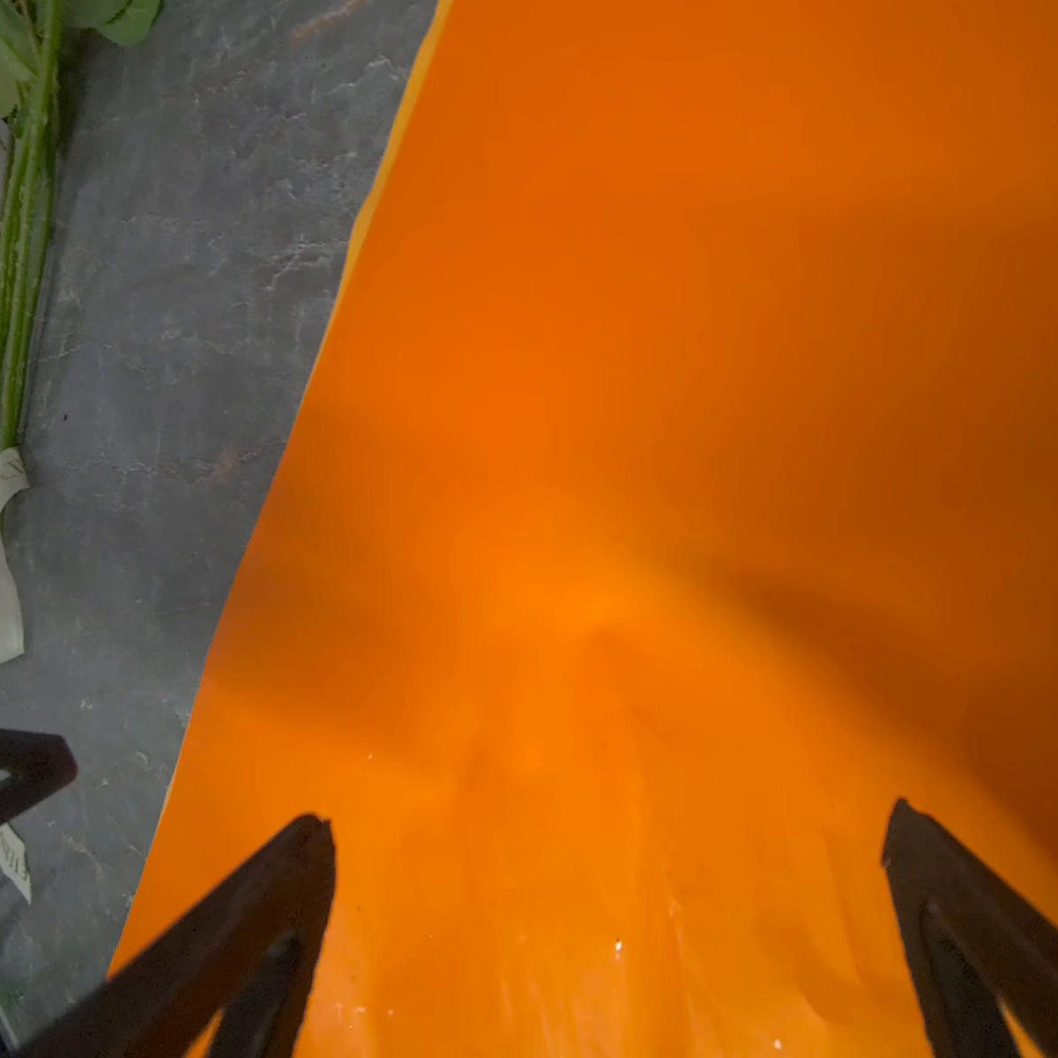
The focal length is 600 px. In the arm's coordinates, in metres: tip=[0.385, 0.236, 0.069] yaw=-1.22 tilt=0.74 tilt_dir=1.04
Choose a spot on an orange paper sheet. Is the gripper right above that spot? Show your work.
Orange paper sheet: pixel (868, 438)
Where the gripper would land: (710, 760)
Offset right in the image ≈ 0.036 m
Offset up in the image ≈ 0.066 m
Image right, in the arm's axes = (cos(yaw), sin(yaw)) = (cos(-1.22), sin(-1.22)) = (0.344, -0.939)
Image up, in the arm's axes = (-sin(yaw), cos(yaw)) = (0.939, 0.344)
Move = offset right × image right + offset up × image up = 0.036 × (0.344, -0.939) + 0.066 × (0.939, 0.344) = (0.074, -0.011) m
Target = tip + move = (0.385, 0.236) + (0.074, -0.011) = (0.459, 0.225) m
Length of the move = √(0.074² + (-0.011)²) = 0.075 m
Lined up (within 0.02 m)? 0.075 ≥ 0.02, so no
